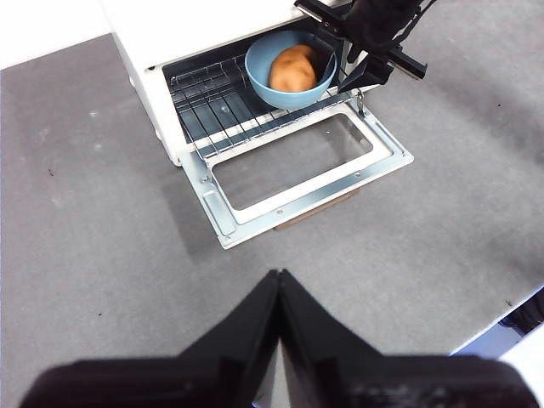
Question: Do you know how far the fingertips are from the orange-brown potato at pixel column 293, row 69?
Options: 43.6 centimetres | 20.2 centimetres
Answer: 43.6 centimetres

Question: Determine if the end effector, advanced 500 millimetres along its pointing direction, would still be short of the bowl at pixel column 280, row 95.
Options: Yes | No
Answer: No

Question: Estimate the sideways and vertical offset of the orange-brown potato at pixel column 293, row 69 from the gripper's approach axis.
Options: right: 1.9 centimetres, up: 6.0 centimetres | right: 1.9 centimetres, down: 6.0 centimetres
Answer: right: 1.9 centimetres, up: 6.0 centimetres

